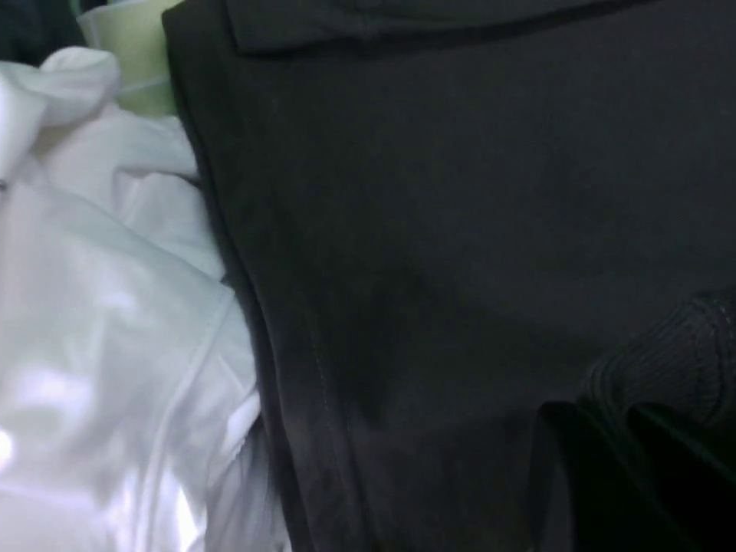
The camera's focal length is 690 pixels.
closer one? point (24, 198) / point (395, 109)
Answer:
point (24, 198)
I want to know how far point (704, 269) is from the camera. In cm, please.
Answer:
24.2
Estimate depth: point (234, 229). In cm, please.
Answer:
23.9
